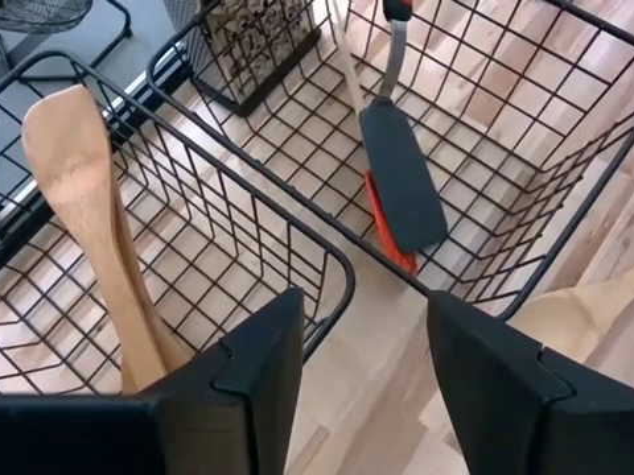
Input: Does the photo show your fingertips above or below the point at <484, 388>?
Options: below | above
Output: above
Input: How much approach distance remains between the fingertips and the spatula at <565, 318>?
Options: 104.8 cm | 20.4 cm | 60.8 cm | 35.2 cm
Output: 20.4 cm
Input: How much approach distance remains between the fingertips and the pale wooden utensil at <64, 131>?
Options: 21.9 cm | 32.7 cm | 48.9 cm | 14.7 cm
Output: 21.9 cm
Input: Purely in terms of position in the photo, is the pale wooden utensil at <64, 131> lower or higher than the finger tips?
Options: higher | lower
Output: higher
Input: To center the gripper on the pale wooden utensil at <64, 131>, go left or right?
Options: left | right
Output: left
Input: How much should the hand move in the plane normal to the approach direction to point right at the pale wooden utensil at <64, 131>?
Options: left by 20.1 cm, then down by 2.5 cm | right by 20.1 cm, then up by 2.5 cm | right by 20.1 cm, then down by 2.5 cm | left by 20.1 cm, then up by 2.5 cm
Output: left by 20.1 cm, then up by 2.5 cm
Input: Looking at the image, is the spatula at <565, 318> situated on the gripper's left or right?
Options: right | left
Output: right
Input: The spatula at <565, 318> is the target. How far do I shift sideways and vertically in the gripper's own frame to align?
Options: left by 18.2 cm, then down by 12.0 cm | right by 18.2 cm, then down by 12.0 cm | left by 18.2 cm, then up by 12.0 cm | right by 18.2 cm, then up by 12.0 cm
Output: right by 18.2 cm, then down by 12.0 cm
